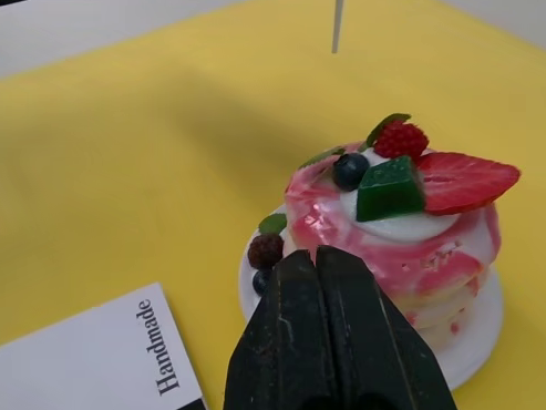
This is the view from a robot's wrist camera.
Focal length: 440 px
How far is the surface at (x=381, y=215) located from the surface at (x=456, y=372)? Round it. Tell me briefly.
Estimated: 3 in.
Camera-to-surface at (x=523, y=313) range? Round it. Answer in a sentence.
It's roughly 8 in from the lens.
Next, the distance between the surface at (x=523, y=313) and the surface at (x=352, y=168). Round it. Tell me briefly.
Around 5 in, point to point.
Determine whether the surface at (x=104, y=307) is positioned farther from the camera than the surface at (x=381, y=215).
Yes.
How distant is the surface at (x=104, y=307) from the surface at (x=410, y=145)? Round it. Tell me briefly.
6 in
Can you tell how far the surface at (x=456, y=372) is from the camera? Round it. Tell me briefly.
Maybe 7 in.
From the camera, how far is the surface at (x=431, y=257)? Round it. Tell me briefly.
Somewhere near 6 in.
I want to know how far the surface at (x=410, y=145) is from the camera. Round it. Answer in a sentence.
I'd estimate 6 in.
